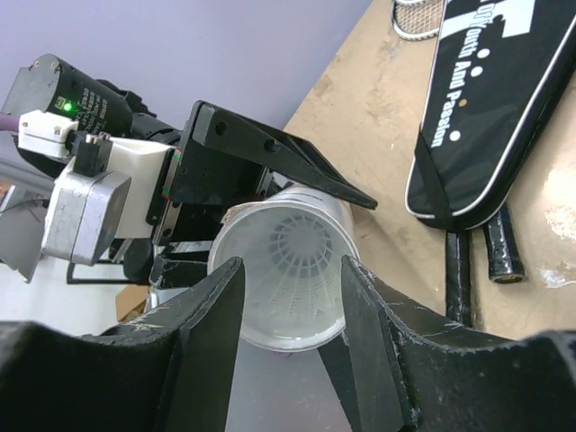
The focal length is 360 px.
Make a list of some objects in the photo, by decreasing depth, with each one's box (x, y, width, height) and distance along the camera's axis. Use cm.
- cardboard box: [115, 284, 34, 39], 260.9 cm
- black racket bag: [406, 0, 170, 231], 36.0 cm

